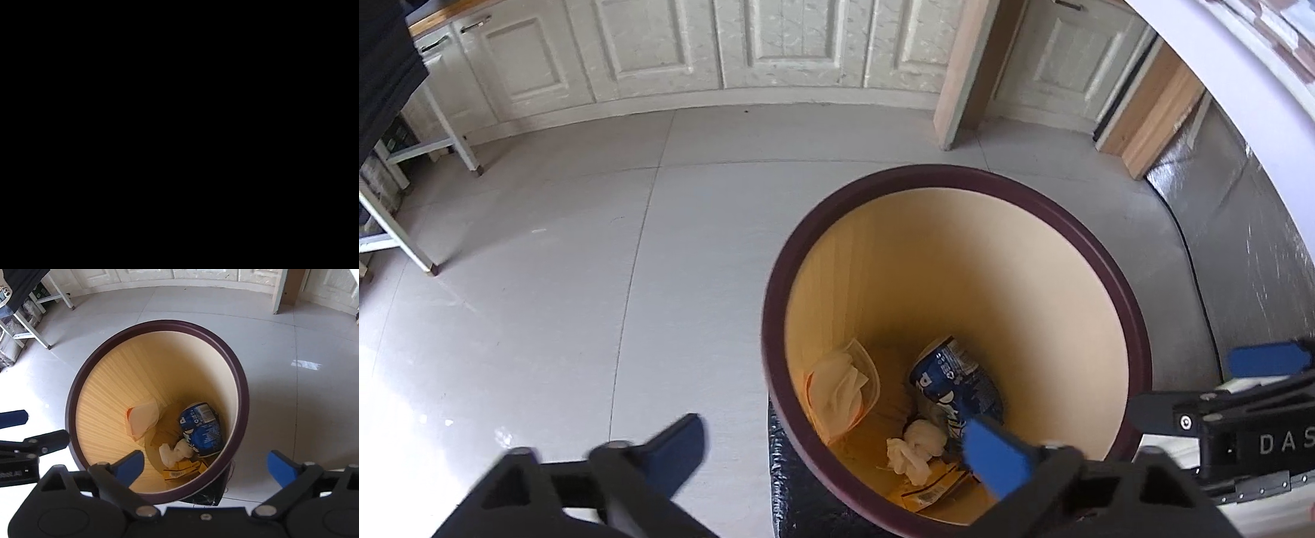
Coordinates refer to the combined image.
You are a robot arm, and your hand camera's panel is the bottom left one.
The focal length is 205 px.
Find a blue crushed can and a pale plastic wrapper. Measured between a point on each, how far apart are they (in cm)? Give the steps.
Blue crushed can: pixel (202, 428), depth: about 39.7 cm
Pale plastic wrapper: pixel (142, 417), depth: about 39.8 cm
Offset in the image plane: about 12.4 cm
Depth offset = 39.8 - 39.7 = 0.1 cm
Distance = sqrt(offset in the image plane^2 + depth offset^2) = sqrt(12.4^2 + 0.1^2) = 12.4 cm
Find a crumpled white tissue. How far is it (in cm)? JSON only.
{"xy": [178, 447], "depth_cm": 41.1}
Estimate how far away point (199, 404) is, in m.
0.414
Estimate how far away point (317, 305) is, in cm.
90.4
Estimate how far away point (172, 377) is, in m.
0.389
